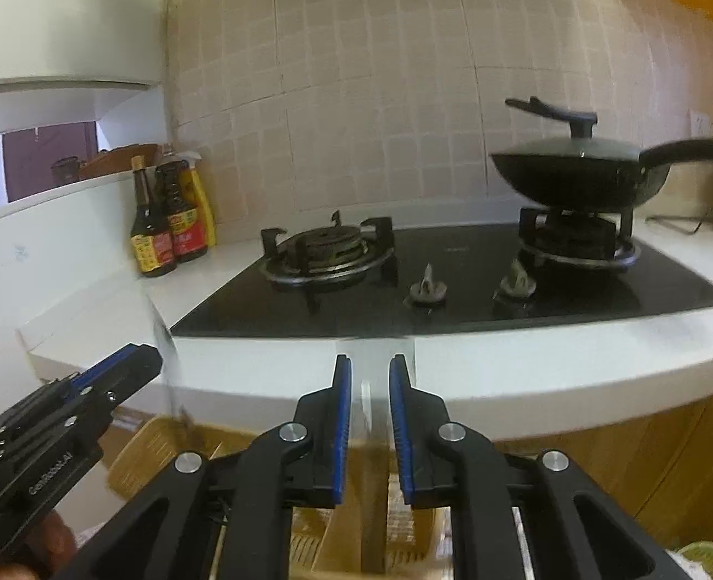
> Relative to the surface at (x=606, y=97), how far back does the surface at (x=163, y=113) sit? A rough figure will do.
By about 18 cm.
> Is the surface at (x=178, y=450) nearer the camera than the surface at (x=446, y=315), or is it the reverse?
The surface at (x=178, y=450) is nearer.
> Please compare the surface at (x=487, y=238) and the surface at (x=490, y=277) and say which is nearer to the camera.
The surface at (x=490, y=277) is in front.
